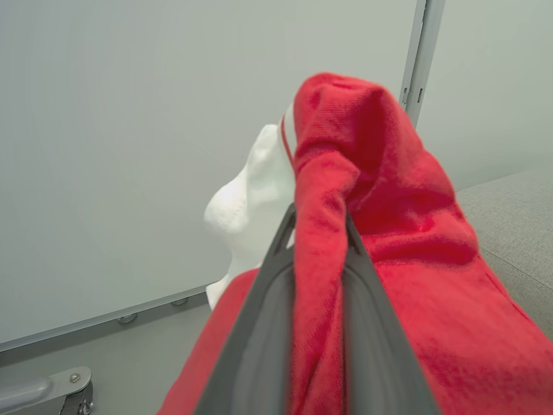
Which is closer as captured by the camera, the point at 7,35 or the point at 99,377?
the point at 7,35

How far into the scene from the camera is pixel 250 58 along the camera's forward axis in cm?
50.1

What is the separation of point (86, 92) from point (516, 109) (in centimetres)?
113.0

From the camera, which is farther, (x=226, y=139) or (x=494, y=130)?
(x=494, y=130)

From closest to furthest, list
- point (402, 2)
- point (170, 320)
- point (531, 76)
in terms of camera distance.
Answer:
1. point (402, 2)
2. point (170, 320)
3. point (531, 76)

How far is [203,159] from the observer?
55.5 centimetres

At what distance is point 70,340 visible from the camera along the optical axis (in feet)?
2.178

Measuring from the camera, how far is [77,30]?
0.398 metres

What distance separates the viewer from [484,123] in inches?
32.98

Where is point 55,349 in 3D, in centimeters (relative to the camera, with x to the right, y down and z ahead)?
(-44.3, 28.6, 64.6)

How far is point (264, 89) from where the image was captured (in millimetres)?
537

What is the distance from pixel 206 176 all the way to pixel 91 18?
281mm

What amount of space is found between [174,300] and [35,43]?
22.15 inches

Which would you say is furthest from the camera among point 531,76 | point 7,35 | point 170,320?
point 531,76

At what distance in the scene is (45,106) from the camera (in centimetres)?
42.7

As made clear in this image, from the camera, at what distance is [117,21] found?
409 millimetres

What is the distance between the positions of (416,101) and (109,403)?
0.888 m

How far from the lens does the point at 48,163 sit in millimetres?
463

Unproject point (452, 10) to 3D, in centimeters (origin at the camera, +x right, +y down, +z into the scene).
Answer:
(39.3, -44.3, 61.2)

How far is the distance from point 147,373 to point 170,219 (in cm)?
29.7

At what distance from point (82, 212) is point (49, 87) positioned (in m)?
0.195

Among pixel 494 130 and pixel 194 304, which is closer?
pixel 194 304

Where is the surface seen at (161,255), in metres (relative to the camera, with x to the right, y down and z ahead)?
(-0.221, 0.093, 0.615)
